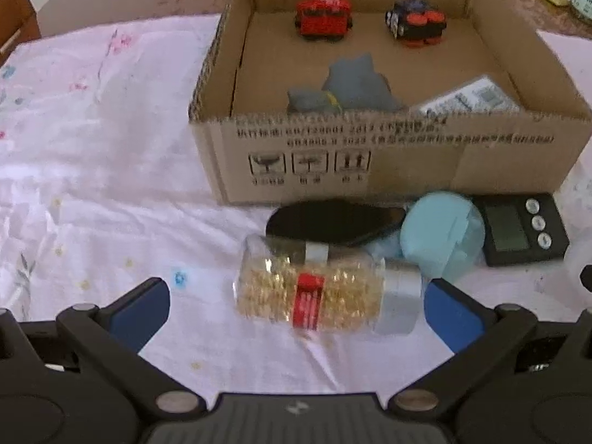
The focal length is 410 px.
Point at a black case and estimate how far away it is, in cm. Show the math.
Pixel: (329, 224)
Endpoints: (273, 214), (397, 230)
Apparent size = √((397 - 273)² + (230 - 214)²) = 125 px
Actual size ≈ 7.7 cm
Distance = focal length · actual size / apparent size = 410 · 7.7 / 125 = 25.3 cm
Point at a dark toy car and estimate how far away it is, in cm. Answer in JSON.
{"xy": [416, 22], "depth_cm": 33.4}
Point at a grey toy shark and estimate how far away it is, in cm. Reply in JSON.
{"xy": [345, 87], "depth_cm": 25.2}
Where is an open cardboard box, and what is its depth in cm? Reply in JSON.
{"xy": [389, 158], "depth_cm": 22.5}
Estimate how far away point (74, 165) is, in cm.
28.2
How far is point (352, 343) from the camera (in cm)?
20.6
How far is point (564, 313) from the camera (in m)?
0.207
